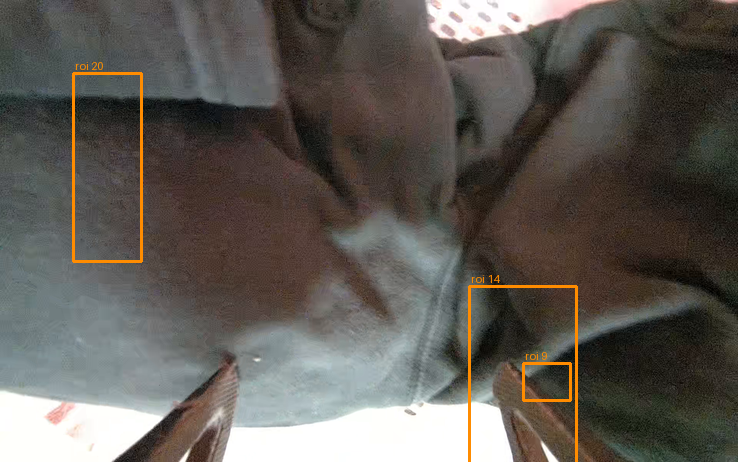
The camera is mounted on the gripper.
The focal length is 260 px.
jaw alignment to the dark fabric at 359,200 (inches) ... 0.1 to the left / 1.7 up
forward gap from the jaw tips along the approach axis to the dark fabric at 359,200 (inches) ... 2.1
